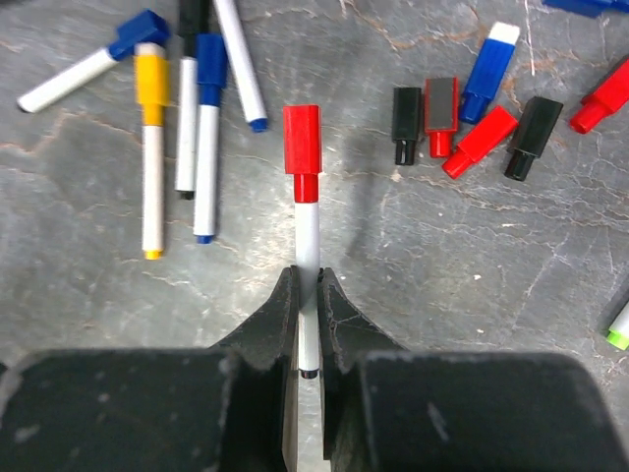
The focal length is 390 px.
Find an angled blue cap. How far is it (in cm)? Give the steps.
Position in the image: (494, 56)
Endpoints: (469, 75), (498, 87)
Apparent span = √((498 − 469)² + (87 − 75)²) = 31 px
Physical span ≈ 1.3 cm
Depth = focal length × physical span / apparent span = 390 × 1.3 / 31 = 16.4 cm
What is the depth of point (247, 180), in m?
0.20
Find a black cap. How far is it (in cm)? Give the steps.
Position in the image: (543, 112)
Endpoints: (513, 178), (547, 100)
Apparent span = √((547 − 513)² + (178 − 100)²) = 85 px
Physical span ≈ 3.3 cm
Depth = focal length × physical span / apparent span = 390 × 3.3 / 85 = 15.1 cm
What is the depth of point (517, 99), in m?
0.17
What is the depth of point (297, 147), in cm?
13.3
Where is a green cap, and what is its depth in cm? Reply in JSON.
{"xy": [621, 341], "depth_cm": 16.0}
